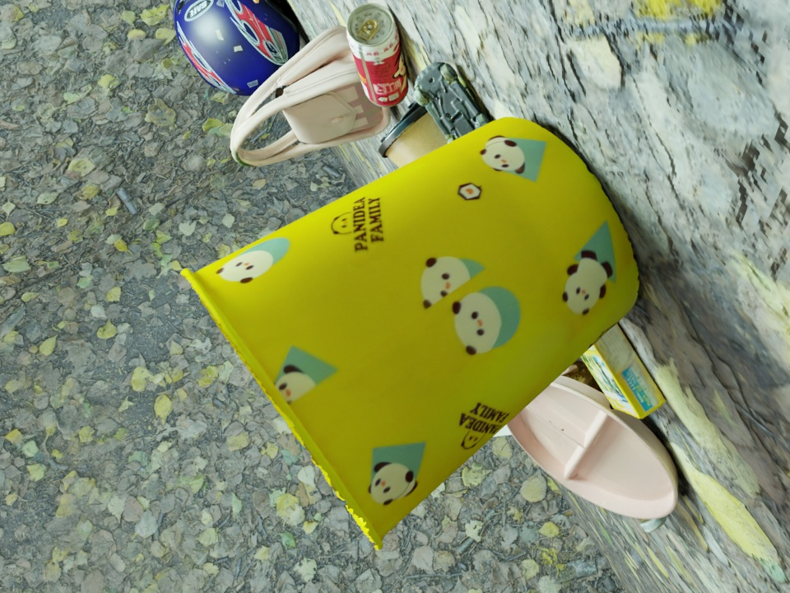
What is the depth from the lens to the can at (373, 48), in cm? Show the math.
Opposite edges: (366, 3), (389, 107)
Real size across the line of sight ≈ 11.7 cm
Size in the image = sqrt((389 - 366)^2 + (107 - 3)^2) = 107 px
Focal length ≈ 760 px
Depth = focal length * real size / size in the image = 760 * 11.7 / 107 = 83.1 cm
